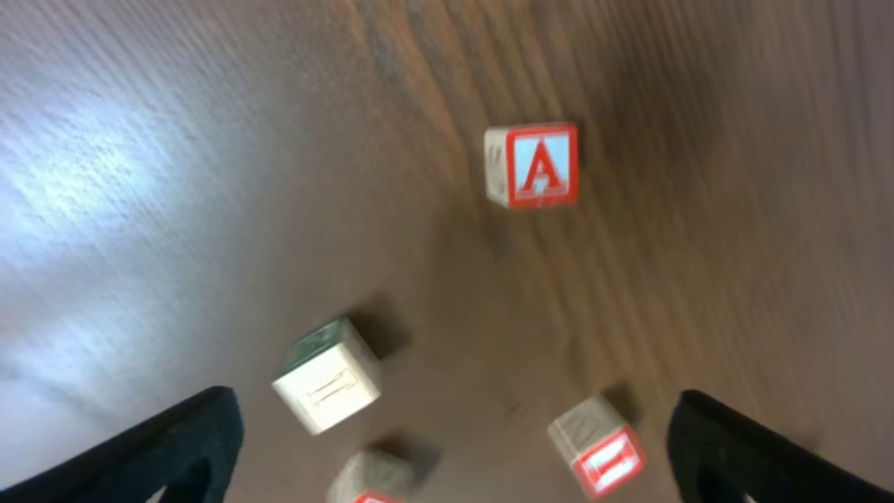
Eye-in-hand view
### Were the red-and-white block at (x=594, y=438) swapped with the cube at (x=373, y=481), would the red-and-white block at (x=594, y=438) move toward the left side of the frame?
1: yes 2: no
1

### To list the red-and-white block at (x=594, y=438) ahead of the cube at (x=373, y=481) when naming things across the image from one edge to the other, which edge, right or left, do you begin at?
1: right 2: left
1

